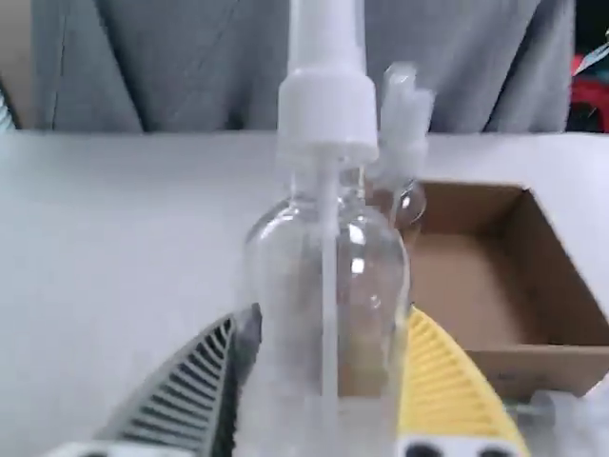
[INFO] the point at 134,286 z distance from camera: 336 mm
[INFO] the point at 102,371 range from camera: 281 mm
[INFO] farther target (the point at 225,141, the point at 288,379): the point at 225,141
[INFO] the point at 530,400 depth beyond the point at 318,375: 167 mm
[INFO] the point at 433,146 z distance from camera: 543 mm
[INFO] the point at 102,371 ↔ the point at 134,286 distance: 73 mm
